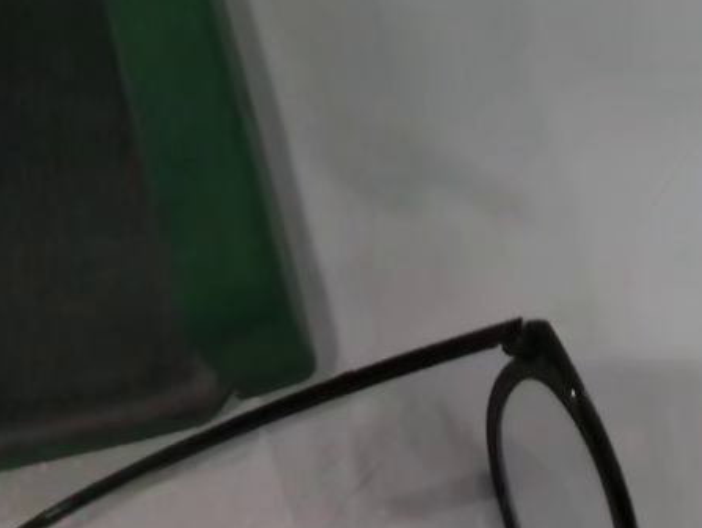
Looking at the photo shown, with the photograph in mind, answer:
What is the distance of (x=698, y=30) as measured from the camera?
0.975 feet

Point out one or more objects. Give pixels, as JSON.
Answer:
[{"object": "case", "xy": [192, 156]}, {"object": "glasses", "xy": [556, 472]}]

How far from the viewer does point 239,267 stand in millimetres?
160

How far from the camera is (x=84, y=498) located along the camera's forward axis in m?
0.21

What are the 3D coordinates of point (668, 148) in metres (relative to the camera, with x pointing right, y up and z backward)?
(0.095, 0.035, -0.280)

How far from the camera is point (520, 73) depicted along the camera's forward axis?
0.28 metres

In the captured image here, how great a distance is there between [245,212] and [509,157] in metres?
0.12

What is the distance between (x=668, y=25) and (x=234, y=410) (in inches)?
7.12

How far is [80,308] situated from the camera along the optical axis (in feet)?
0.75

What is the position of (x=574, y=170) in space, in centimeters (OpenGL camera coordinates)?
(6.4, 2.7, -27.0)

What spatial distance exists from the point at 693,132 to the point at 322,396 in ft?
0.46

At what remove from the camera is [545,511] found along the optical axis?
0.791ft

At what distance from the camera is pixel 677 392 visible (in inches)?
10.02

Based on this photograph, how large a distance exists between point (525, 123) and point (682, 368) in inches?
3.20

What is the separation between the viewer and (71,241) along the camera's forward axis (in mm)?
234
